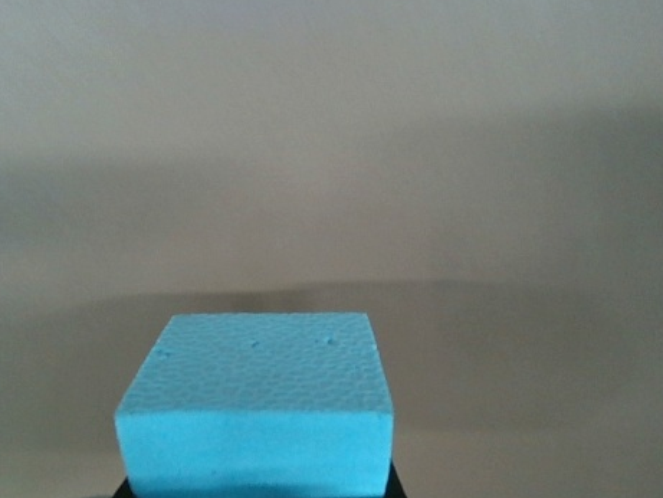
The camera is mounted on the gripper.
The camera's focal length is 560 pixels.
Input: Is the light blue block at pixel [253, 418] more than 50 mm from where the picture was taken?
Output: Yep
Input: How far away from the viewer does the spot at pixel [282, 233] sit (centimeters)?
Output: 20.9
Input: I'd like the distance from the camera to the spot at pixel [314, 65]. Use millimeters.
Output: 190
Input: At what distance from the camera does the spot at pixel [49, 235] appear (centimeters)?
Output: 20.6
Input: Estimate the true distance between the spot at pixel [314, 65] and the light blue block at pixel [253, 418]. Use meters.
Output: 0.124
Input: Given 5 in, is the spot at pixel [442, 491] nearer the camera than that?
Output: Nope
